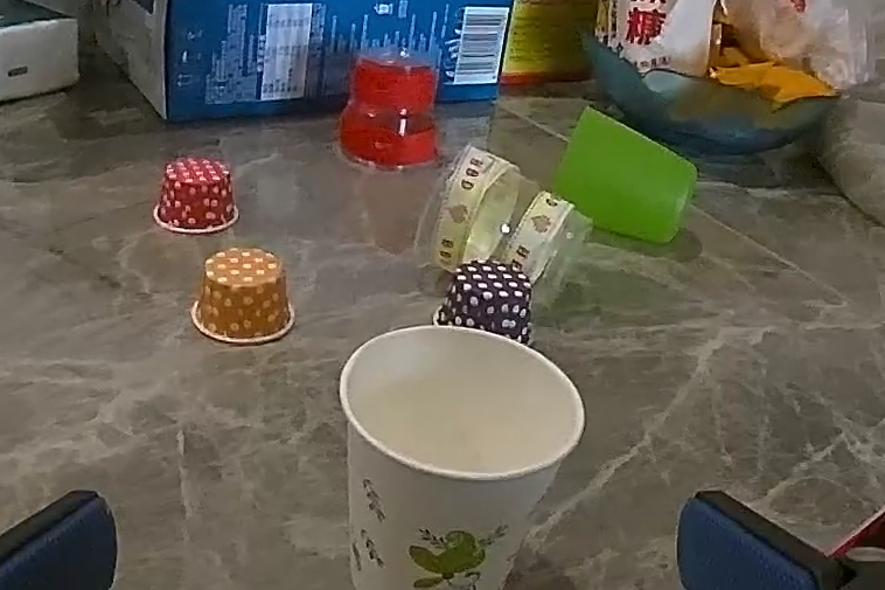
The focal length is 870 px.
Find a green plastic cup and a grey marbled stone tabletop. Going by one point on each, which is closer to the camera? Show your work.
Green plastic cup: at (628, 174), depth: about 52.2 cm
Grey marbled stone tabletop: at (745, 405), depth: about 40.4 cm
Compare the depths: 40.4 < 52.2
Answer: grey marbled stone tabletop
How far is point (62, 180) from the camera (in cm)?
53.6
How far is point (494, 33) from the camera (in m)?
0.748
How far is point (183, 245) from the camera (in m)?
0.478
